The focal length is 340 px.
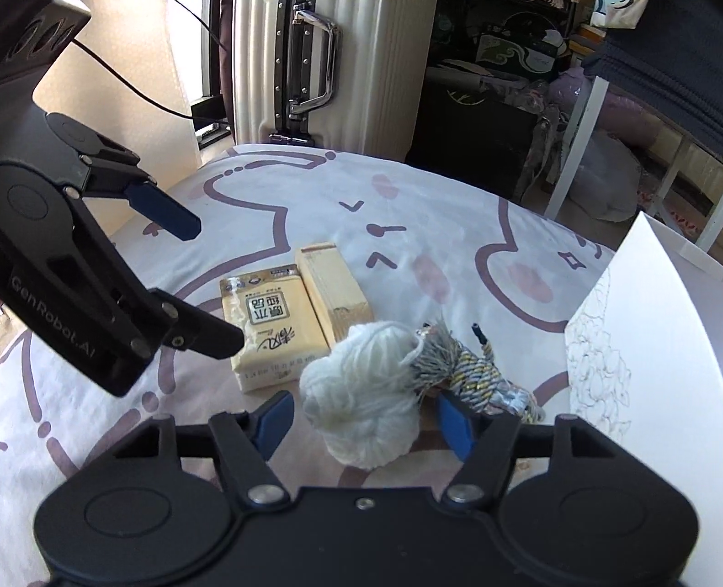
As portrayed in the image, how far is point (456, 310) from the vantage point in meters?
0.245

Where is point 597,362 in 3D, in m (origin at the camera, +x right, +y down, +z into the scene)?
(0.149, 0.042, 0.174)

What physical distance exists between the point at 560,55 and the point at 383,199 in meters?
1.039

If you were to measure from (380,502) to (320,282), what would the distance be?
14.8cm

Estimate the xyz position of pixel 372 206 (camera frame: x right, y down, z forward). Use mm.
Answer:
(11, -88, 335)

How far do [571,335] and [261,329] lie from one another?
8.72 inches

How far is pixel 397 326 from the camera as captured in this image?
15.3 centimetres

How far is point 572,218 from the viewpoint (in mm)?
786

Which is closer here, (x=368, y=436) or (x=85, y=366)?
(x=85, y=366)

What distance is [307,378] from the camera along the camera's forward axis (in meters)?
0.146

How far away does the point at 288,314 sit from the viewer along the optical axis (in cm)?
19.2

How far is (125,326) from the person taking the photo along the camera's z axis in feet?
0.260

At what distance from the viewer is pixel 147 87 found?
304 mm

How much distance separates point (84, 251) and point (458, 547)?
13.3 centimetres

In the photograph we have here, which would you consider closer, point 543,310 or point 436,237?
point 543,310

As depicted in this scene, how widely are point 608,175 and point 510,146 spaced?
0.391 metres

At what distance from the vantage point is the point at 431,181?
1.208 ft

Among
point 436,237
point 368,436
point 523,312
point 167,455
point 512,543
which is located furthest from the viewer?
point 436,237

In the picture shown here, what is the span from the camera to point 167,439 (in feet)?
0.223

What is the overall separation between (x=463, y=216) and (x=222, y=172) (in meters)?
0.289

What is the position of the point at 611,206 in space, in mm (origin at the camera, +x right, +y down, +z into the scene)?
(733, -269, 781)

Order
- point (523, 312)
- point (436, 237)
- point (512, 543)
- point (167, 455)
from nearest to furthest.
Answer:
point (512, 543) → point (167, 455) → point (523, 312) → point (436, 237)

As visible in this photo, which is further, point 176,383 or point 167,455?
point 176,383
